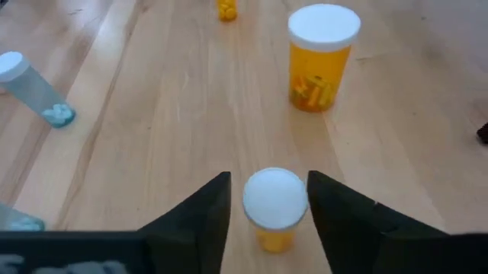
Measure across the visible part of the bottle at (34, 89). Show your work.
Real span ≈ 2.3 cm
Edges: (22, 101), (45, 80)
Apparent span = √((45 - 22)² + (101 - 80)²) = 31 px
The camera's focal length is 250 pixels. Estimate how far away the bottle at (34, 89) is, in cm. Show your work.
Depth = focal length · real span / apparent span = 250 · 2.3 / 31 = 18.5 cm
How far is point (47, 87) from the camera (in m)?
0.198
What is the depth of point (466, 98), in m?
0.190
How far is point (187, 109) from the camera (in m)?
0.213
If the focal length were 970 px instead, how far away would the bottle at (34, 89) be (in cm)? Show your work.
Depth = focal length · real span / apparent span = 970 · 2.3 / 31 = 72.0 cm
